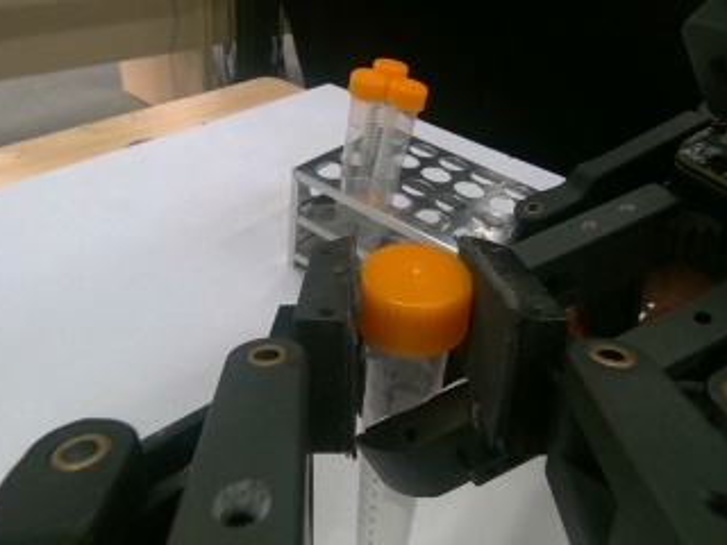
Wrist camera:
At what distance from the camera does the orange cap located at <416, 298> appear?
9.0 centimeters

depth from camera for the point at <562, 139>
104.1 centimeters

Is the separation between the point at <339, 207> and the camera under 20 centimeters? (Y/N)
N

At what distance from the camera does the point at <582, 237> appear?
12.5 centimeters

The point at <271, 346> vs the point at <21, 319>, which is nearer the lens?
the point at <271, 346>

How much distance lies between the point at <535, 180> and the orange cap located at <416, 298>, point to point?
43.3 centimeters

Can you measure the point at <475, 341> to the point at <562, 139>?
107.0 centimeters

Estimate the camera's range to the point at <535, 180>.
48.2 centimeters

